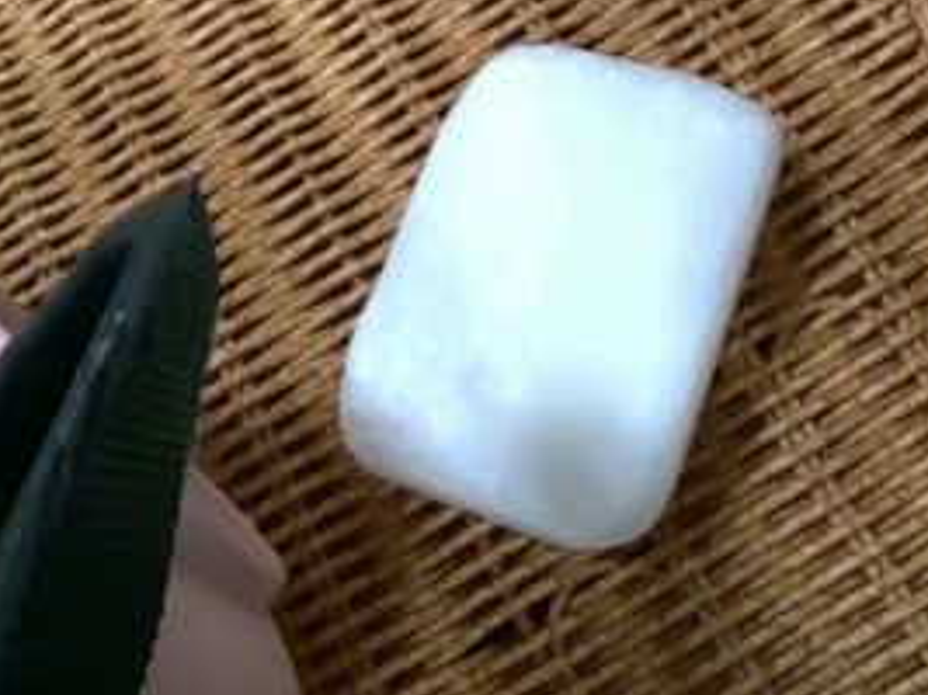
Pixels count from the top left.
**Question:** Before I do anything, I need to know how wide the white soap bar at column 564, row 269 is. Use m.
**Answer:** 0.057 m

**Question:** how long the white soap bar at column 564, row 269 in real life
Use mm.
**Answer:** 80 mm

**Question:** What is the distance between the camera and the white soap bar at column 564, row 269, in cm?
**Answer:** 18.5 cm

